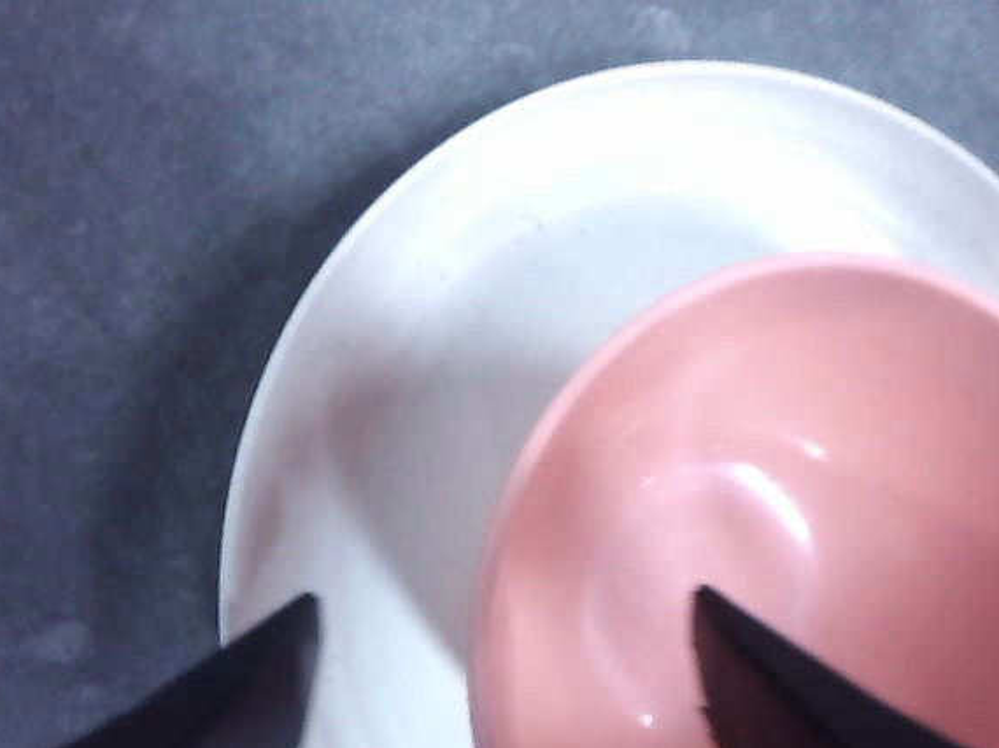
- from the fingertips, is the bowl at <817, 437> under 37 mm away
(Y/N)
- N
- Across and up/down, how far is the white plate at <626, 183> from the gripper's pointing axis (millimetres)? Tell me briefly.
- The gripper should go 24 mm right and 59 mm up.
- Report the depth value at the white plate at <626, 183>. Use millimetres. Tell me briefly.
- Approximately 173 mm.
